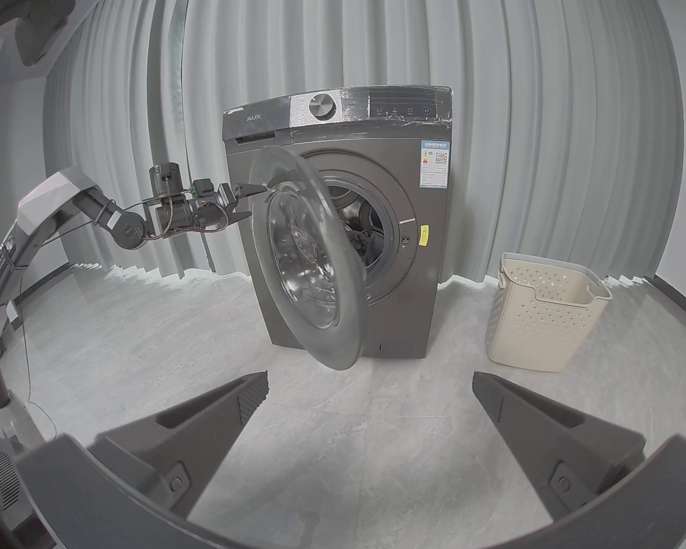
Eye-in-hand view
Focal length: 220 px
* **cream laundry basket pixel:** [545, 316]
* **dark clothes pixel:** not visible
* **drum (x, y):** [370, 237]
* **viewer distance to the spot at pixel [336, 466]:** 47.8 centimetres
